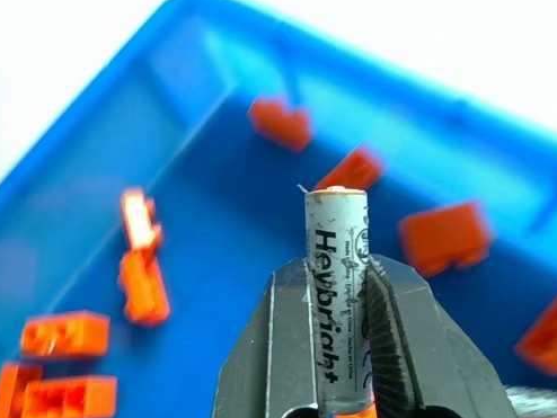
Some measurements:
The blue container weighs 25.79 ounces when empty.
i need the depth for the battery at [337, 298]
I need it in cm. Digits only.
9.1
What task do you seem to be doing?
Picking up or placing a battery
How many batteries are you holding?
One
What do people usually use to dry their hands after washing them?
A towel
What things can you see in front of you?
A battery, orange bricks and a blue bin
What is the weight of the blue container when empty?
25.79 ounces
